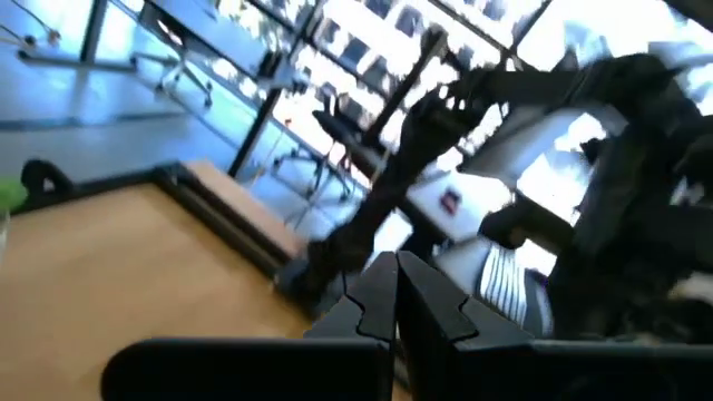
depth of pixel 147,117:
2554 mm
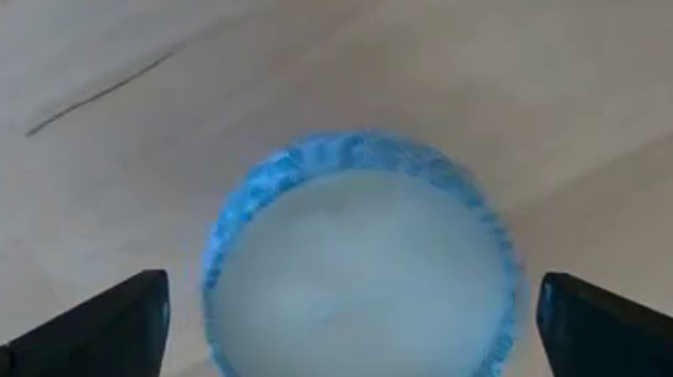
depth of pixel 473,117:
142 mm
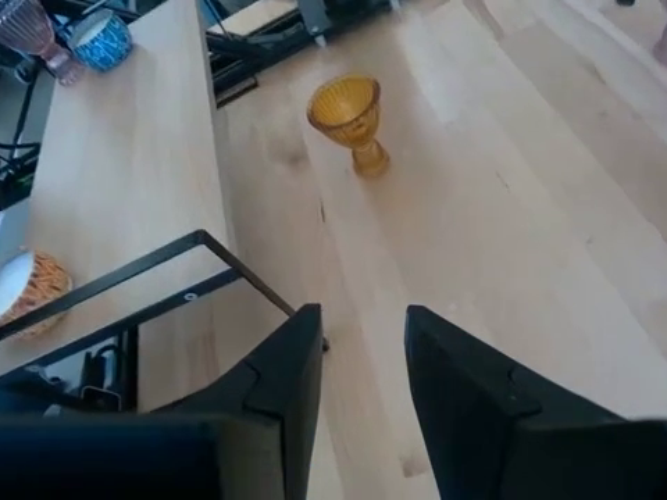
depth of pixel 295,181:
500 mm
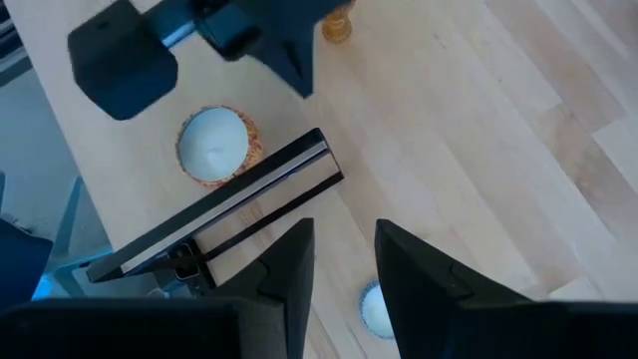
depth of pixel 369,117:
405 mm
